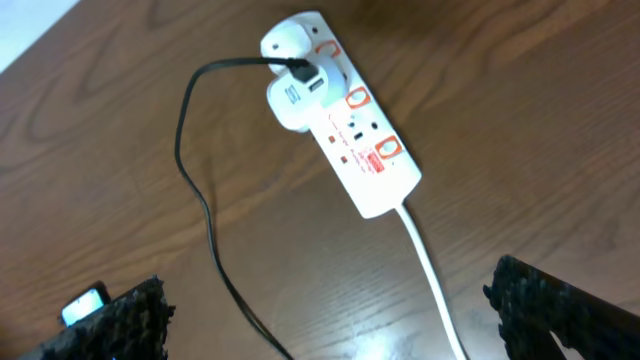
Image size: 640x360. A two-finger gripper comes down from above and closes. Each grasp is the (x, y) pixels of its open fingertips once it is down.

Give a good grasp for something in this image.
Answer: [[236, 94], [244, 36]]

